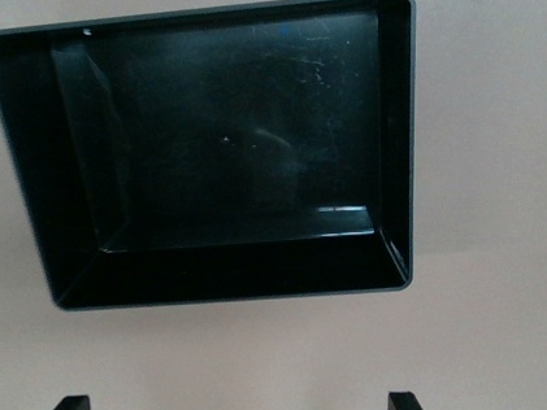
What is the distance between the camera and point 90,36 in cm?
45.6

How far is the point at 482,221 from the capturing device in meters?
0.516

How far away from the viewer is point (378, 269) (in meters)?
0.444

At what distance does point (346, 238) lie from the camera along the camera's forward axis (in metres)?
0.507

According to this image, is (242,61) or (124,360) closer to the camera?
(242,61)

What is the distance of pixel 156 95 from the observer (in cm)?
47.5

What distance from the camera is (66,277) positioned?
0.455 meters

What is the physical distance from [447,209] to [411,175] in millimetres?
140

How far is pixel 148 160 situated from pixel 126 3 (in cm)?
14.4

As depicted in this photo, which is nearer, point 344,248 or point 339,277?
point 339,277

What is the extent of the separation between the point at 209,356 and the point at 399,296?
0.759 ft

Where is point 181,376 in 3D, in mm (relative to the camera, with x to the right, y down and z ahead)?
(-112, 209, 603)

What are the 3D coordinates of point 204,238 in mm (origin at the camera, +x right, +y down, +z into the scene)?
(-72, 35, 524)

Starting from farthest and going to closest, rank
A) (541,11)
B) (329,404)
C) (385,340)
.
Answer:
(329,404)
(385,340)
(541,11)

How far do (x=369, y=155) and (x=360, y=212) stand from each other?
5.9 cm

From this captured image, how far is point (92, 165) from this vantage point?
0.499 metres

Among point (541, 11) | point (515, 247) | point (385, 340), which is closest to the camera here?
point (541, 11)

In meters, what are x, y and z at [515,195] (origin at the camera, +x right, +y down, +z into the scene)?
(0.243, -0.010, 0.505)

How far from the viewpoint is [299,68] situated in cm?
46.2

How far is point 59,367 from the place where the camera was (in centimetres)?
60.6

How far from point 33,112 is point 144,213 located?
14.5cm

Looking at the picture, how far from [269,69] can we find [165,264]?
210mm

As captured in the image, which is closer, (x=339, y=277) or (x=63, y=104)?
(x=339, y=277)
